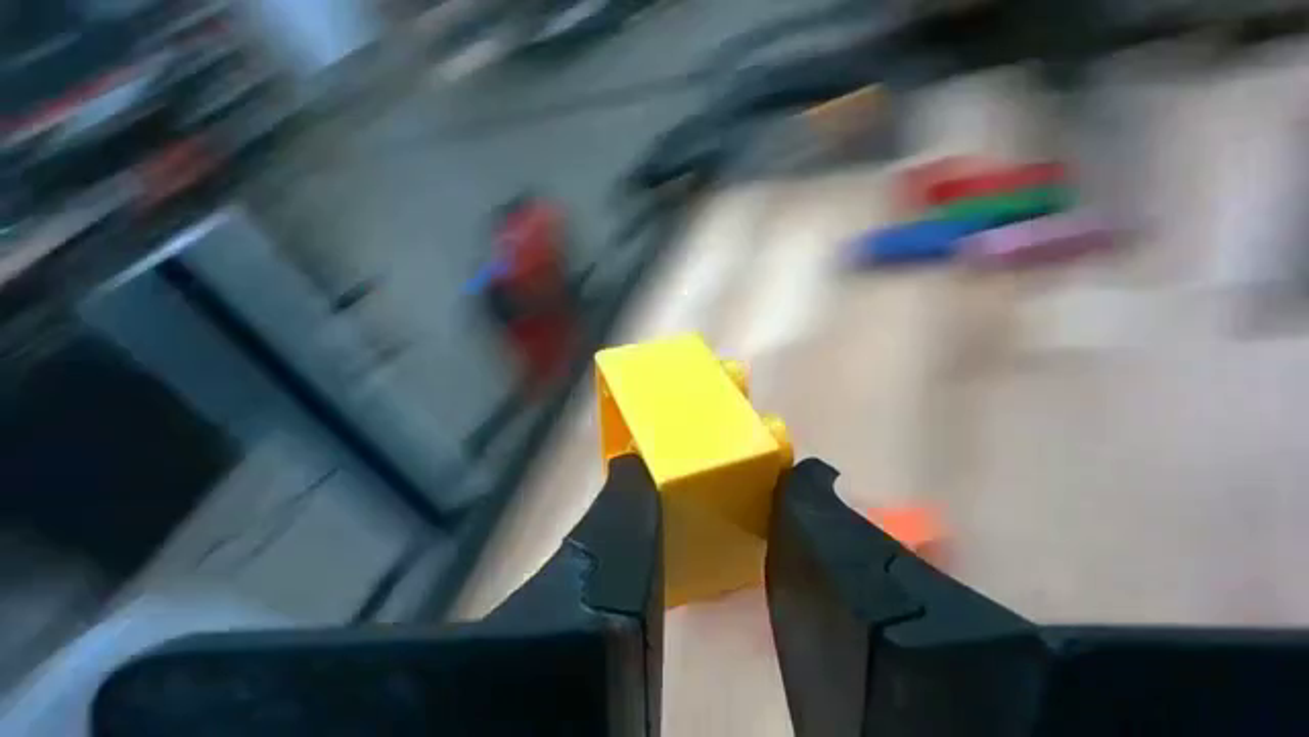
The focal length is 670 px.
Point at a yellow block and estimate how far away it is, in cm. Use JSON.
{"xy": [680, 418], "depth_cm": 10.5}
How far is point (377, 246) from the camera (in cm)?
315.1
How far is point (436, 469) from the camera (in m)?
1.791
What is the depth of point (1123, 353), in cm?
32.5
